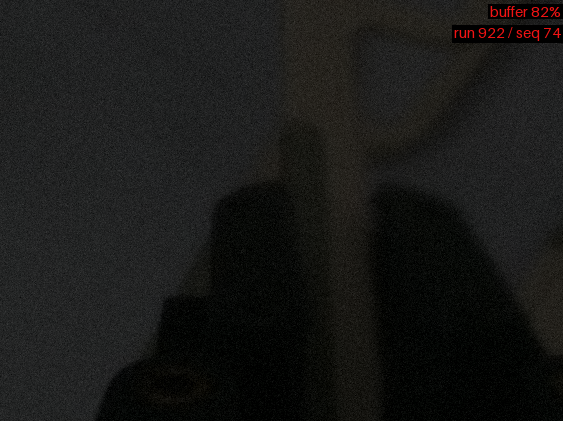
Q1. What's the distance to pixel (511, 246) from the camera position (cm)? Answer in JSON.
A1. {"value_cm": 19.3}

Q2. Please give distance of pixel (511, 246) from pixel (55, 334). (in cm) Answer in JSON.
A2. {"value_cm": 11.4}

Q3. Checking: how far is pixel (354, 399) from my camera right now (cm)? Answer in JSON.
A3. {"value_cm": 8.7}

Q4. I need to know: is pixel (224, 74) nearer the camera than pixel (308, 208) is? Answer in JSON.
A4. {"value": false}

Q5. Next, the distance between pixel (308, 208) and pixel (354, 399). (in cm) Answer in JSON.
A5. {"value_cm": 2.3}

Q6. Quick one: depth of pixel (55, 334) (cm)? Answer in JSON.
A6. {"value_cm": 21.0}

